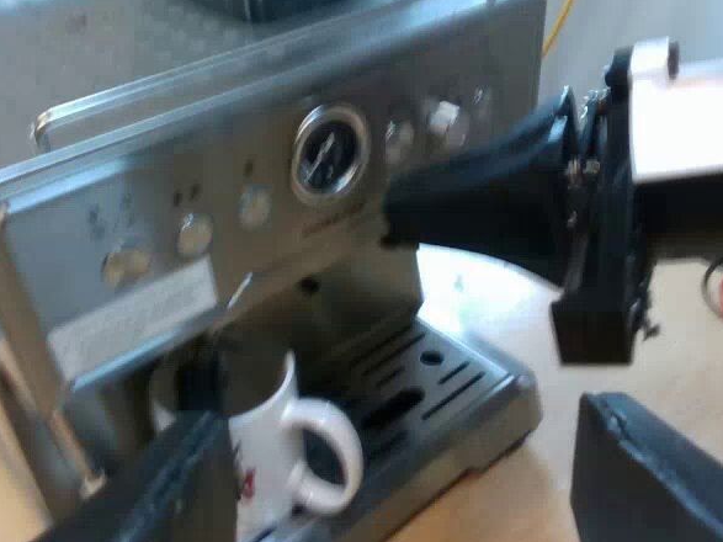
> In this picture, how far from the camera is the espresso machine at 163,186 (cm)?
29.1
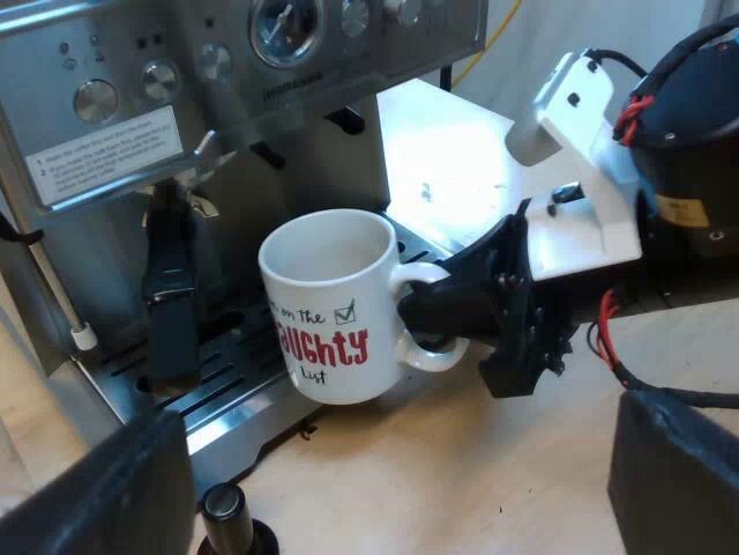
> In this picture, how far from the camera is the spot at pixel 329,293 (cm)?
37.7
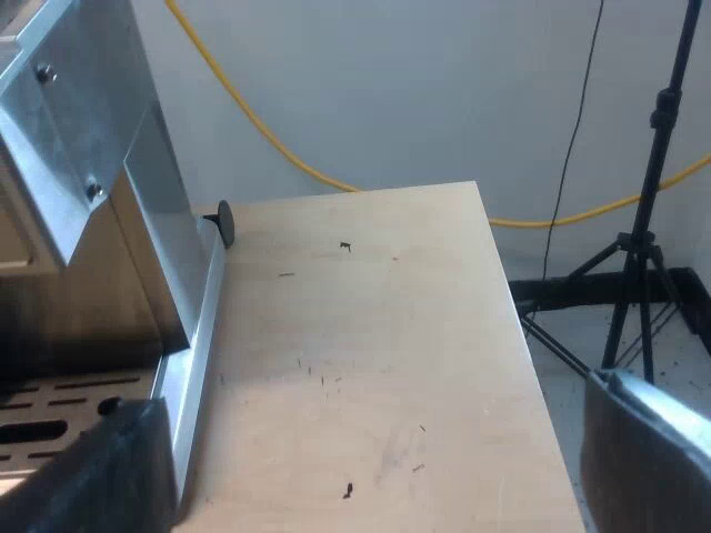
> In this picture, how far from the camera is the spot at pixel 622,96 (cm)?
119.9
